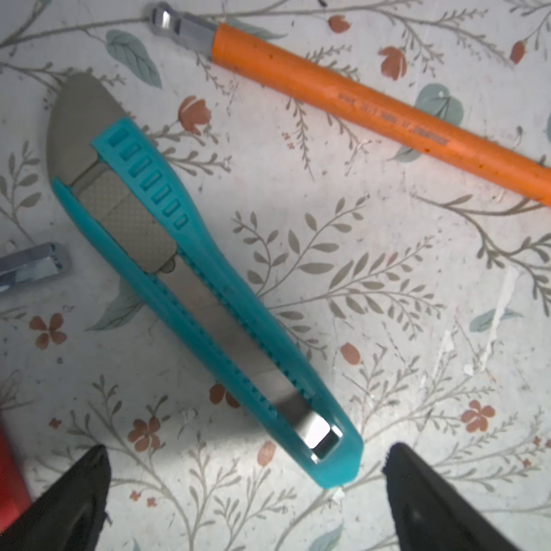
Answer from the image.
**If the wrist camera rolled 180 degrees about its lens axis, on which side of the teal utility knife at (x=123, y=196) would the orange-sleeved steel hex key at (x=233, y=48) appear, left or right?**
left

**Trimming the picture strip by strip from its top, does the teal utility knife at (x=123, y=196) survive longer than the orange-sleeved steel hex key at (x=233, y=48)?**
yes

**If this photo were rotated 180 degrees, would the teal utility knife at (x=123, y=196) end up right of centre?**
yes

